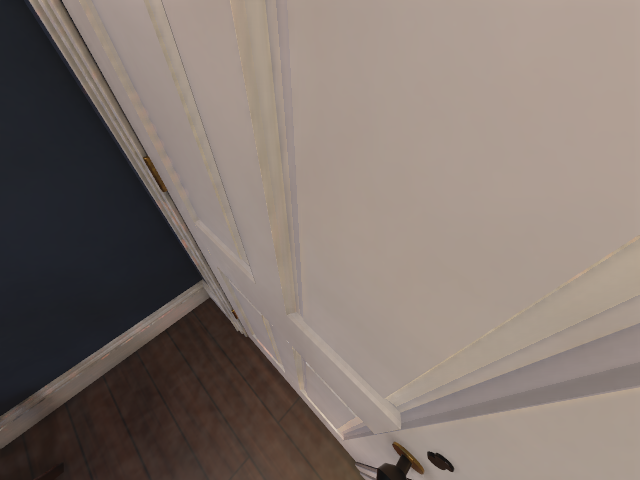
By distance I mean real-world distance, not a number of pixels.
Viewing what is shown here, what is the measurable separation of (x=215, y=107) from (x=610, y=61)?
227 mm

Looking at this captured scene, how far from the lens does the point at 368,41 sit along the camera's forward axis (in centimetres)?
9.8

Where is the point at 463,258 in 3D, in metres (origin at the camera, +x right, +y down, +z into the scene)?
(0.072, 0.009, 0.123)

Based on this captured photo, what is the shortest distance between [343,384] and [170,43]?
513 millimetres

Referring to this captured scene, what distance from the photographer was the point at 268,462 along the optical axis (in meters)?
1.05

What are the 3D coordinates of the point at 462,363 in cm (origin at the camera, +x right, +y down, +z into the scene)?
(10.4, 9.0, 18.1)

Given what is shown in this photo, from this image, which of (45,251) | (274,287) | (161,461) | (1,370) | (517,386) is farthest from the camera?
(161,461)

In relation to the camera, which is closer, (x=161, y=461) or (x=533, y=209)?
(x=533, y=209)

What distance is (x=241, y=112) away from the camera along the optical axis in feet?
0.60

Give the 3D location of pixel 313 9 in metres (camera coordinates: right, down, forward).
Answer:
(-0.003, -0.099, 0.106)

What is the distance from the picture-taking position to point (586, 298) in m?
0.10

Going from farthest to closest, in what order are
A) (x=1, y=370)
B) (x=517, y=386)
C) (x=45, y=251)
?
(x=1, y=370)
(x=45, y=251)
(x=517, y=386)

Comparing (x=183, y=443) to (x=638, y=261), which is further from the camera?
(x=183, y=443)

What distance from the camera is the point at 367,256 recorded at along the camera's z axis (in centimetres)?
17.9

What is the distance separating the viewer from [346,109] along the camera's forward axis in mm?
122

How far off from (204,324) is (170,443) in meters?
0.53

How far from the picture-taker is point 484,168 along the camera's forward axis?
0.09 meters

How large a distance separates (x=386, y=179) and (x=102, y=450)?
5.391 ft

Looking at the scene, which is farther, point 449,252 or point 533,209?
point 449,252

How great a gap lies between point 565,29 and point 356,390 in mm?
446

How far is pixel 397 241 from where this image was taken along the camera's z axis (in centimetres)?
14.9

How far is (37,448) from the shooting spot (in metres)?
1.06

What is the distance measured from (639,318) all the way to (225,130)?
0.27 meters
